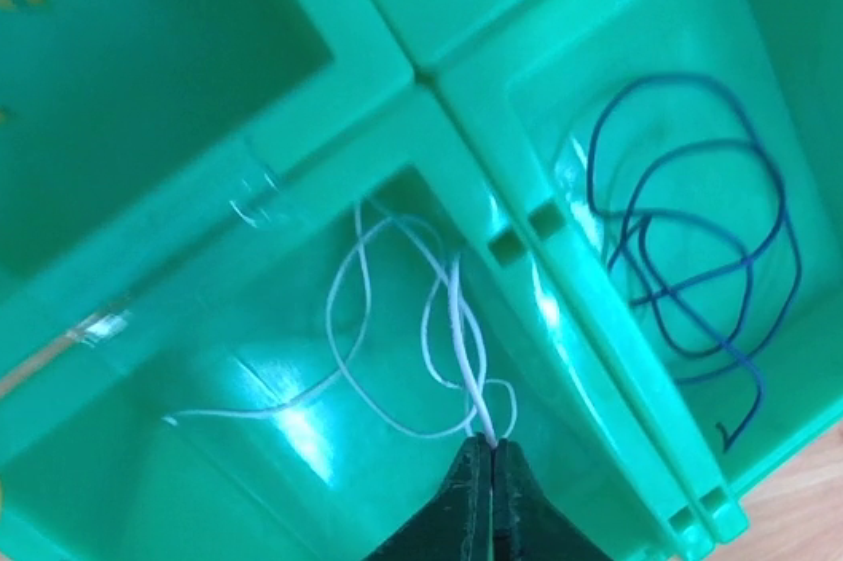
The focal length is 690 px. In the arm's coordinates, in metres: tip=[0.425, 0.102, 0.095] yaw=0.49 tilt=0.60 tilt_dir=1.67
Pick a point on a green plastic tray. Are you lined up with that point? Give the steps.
Green plastic tray: pixel (136, 72)
Where the gripper would land if lowered vertically: (429, 342)
Error right in the picture ≈ -0.076 m
Error up in the picture ≈ 0.079 m
Picture right, in the arm's axes = (cos(yaw), sin(yaw)) = (cos(0.49), sin(0.49)) = (0.882, 0.471)
Picture up, in the arm's axes = (-sin(yaw), cos(yaw)) = (-0.471, 0.882)
Move = error right × picture right + error up × picture up = -0.076 × (0.882, 0.471) + 0.079 × (-0.471, 0.882) = (-0.104, 0.034) m
Goal = tip + move = (0.425, 0.102) + (-0.104, 0.034) = (0.321, 0.136) m
Length of the move = √((-0.104)² + 0.034²) = 0.109 m
Lined up (within 0.02 m)? 0.109 ≥ 0.02, so no
